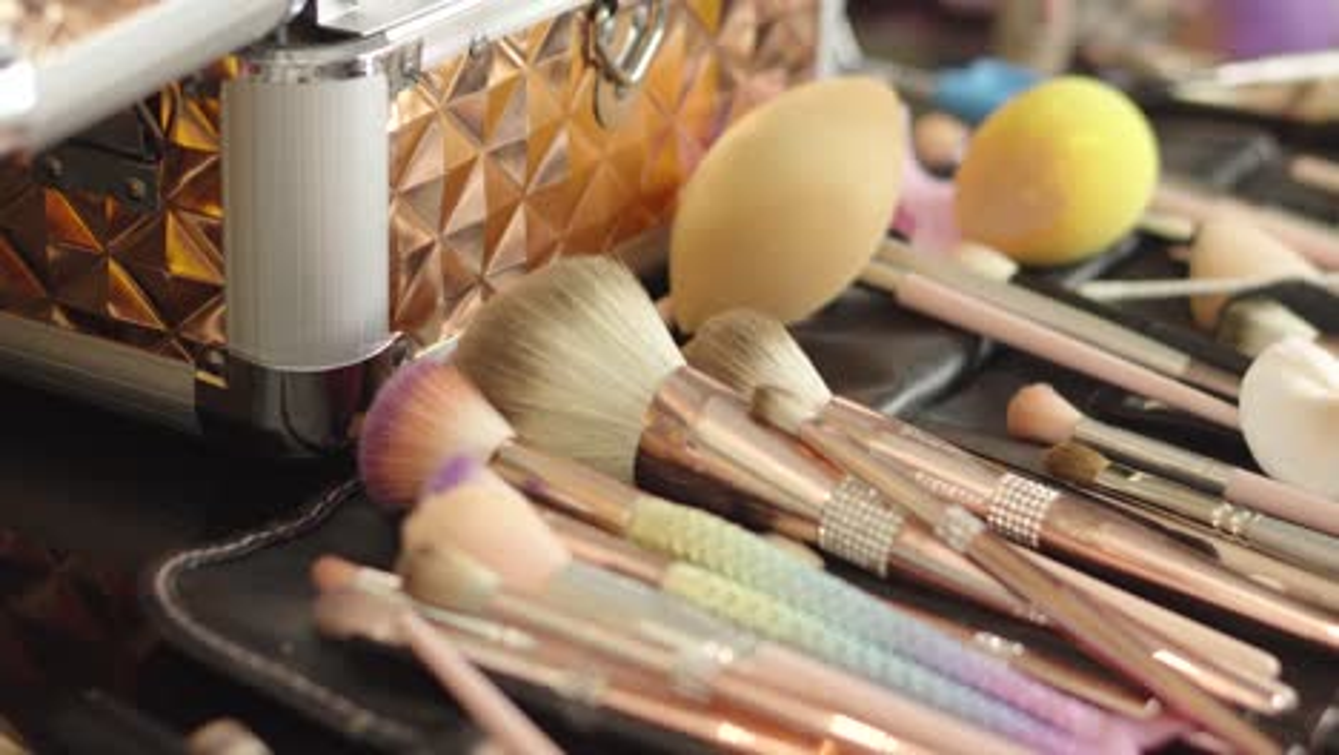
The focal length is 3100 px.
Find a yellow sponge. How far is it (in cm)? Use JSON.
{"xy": [1057, 173], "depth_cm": 63.5}
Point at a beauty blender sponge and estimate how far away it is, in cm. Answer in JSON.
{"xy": [788, 204], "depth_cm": 59.3}
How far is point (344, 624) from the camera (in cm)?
48.2
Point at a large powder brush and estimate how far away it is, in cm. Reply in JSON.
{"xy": [679, 424], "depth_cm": 52.4}
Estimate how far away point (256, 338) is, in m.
0.530
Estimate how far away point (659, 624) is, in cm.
47.6
